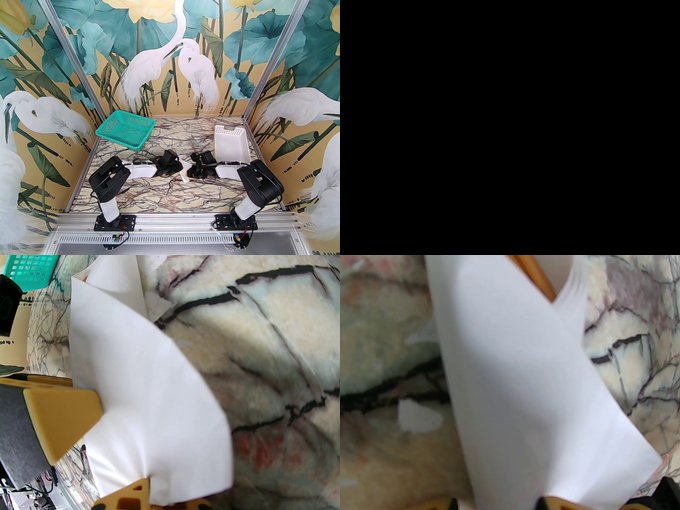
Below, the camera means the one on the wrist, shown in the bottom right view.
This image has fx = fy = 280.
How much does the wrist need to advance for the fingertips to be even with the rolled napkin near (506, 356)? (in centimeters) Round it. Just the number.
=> 1
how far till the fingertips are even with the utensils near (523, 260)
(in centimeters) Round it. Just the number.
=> 3
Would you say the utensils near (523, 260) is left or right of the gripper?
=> right
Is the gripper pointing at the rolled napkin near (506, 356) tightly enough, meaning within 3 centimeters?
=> no
